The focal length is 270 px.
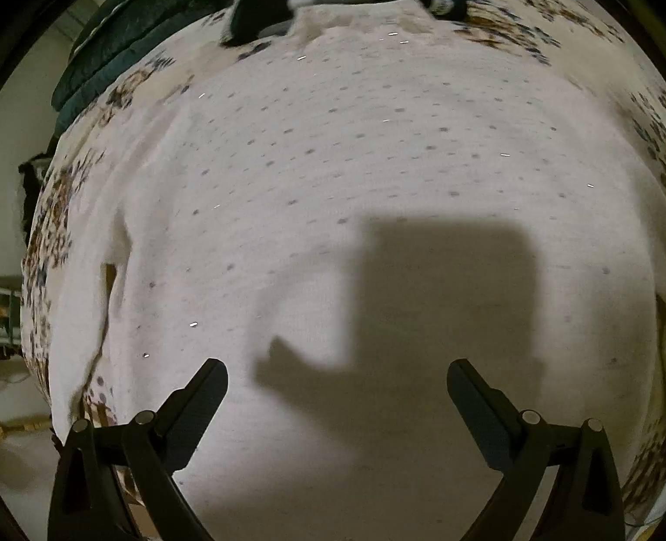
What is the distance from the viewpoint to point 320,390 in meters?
0.142

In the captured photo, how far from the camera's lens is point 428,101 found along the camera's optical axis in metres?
0.166

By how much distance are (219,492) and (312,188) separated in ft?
0.775

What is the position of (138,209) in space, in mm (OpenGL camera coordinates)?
(-193, 63, -211)

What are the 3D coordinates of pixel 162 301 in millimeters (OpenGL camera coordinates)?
(-136, -23, -182)

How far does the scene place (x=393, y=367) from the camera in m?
0.136

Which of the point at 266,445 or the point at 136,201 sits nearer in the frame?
the point at 266,445

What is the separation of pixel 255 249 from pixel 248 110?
0.456 feet

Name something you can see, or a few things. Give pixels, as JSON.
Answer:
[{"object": "floral blanket", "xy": [59, 214]}]

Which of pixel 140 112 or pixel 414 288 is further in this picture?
pixel 140 112

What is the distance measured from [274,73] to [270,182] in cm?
14.0

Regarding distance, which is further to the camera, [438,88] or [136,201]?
[136,201]

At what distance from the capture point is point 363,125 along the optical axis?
17.4cm

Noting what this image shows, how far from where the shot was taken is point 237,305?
164 millimetres

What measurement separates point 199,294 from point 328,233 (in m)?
0.101

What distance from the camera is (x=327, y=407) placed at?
138 millimetres

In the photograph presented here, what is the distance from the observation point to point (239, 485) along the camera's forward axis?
13.6 cm

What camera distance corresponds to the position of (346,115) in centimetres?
17.9
